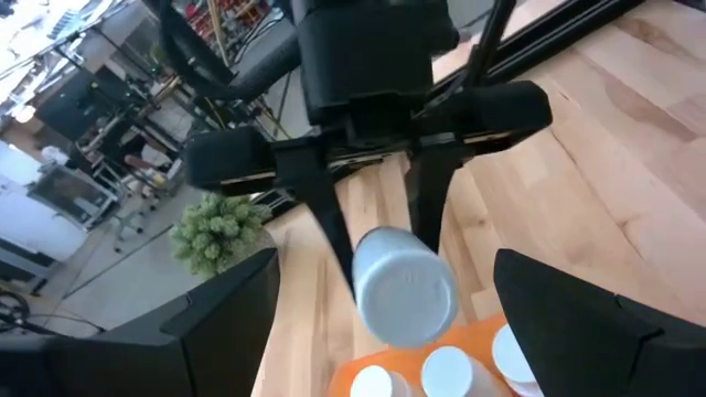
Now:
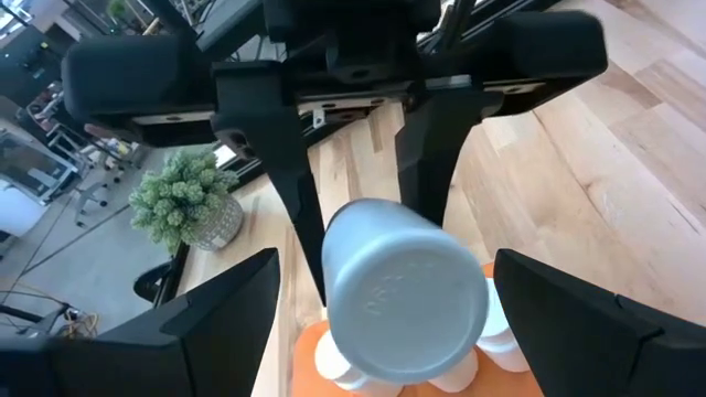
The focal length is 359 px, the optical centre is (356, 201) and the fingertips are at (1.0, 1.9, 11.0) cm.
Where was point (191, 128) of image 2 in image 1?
[255, 184]
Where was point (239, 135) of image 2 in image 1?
[292, 189]
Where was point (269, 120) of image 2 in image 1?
[311, 179]
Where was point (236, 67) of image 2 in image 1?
[287, 146]
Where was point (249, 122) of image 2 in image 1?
[298, 181]
